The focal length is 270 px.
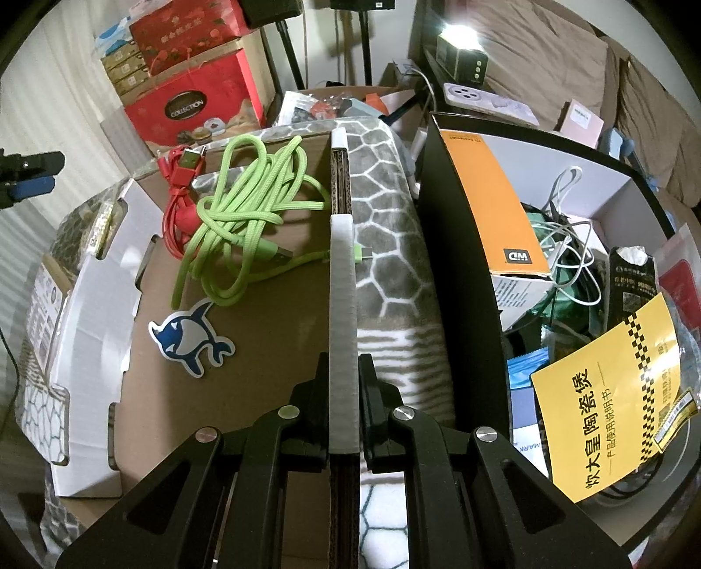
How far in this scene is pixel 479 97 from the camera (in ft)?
1.018

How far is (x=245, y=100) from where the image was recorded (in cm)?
48.4

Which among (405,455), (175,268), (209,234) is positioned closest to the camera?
(405,455)

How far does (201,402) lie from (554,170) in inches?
13.99

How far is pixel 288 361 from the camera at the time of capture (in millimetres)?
145

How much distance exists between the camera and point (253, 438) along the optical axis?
0.215ft

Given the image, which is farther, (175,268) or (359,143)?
(359,143)

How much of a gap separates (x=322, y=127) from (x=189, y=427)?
29.8 centimetres

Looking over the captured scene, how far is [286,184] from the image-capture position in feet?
0.498

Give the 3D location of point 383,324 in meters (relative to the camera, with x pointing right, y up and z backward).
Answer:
(0.023, -0.019, -0.155)

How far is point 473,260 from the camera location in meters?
0.117

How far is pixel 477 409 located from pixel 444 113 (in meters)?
0.202

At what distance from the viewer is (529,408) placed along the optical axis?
0.125 meters

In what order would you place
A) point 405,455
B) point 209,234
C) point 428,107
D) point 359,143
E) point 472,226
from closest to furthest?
point 405,455 < point 472,226 < point 209,234 < point 359,143 < point 428,107

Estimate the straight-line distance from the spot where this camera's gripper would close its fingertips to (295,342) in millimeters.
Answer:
36

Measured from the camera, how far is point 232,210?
0.140m

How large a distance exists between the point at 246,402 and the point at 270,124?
2.261 ft

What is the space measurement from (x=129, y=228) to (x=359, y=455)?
21.5 cm

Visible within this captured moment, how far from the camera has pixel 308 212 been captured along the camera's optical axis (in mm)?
194

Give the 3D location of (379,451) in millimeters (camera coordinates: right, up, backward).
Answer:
(10, -46, -66)

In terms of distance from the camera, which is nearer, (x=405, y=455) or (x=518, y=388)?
(x=405, y=455)

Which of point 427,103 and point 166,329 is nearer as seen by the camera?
point 166,329

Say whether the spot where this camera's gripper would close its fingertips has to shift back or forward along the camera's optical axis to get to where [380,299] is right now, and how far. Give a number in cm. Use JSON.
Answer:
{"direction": "forward", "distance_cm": 3.4}

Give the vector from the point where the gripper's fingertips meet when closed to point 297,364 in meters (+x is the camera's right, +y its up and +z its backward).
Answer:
(-0.027, -0.004, -0.015)

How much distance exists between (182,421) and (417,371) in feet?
0.476

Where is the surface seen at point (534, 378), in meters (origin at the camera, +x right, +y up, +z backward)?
(0.117, -0.054, -0.129)

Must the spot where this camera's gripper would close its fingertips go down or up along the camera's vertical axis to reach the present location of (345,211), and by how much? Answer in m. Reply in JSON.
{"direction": "up", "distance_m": 0.070}
